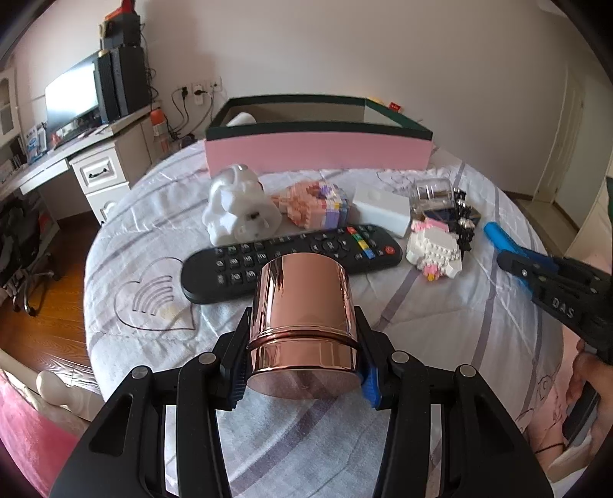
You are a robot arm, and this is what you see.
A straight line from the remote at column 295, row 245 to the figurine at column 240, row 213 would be 0.041 meters long.
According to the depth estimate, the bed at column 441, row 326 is 0.120 meters from the camera.
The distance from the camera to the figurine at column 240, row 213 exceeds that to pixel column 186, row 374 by 0.082 meters.
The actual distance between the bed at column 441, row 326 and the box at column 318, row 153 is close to 0.208 meters.
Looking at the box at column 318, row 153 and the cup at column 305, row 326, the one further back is the box.
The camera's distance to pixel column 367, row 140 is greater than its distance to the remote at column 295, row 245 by 0.088 meters.
